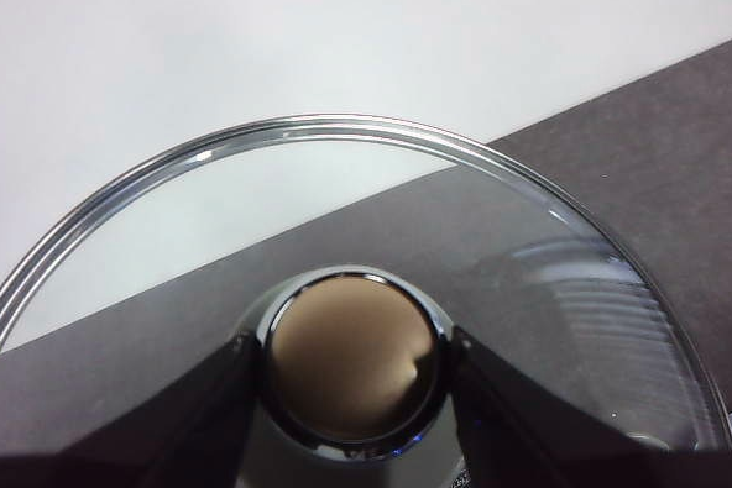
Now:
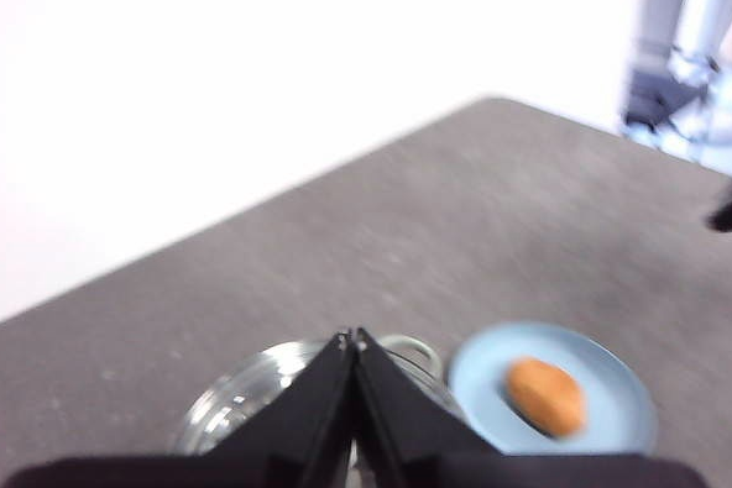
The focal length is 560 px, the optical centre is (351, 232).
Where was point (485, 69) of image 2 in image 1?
out of view
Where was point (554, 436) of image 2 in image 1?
out of view
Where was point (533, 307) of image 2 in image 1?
out of view
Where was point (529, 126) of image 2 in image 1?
out of view
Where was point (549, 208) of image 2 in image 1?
out of view
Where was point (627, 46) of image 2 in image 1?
out of view
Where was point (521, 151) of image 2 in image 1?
out of view
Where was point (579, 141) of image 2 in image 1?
out of view
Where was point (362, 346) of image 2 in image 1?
on the gripper
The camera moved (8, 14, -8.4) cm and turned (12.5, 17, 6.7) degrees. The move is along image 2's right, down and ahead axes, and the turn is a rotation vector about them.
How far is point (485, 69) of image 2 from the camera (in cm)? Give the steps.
Match in image 1: out of view, so can't triangulate
Estimated depth ≈ 119.4 cm
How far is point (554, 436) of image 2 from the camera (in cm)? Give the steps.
Match in image 1: out of view, so can't triangulate
Estimated depth ≈ 56.3 cm
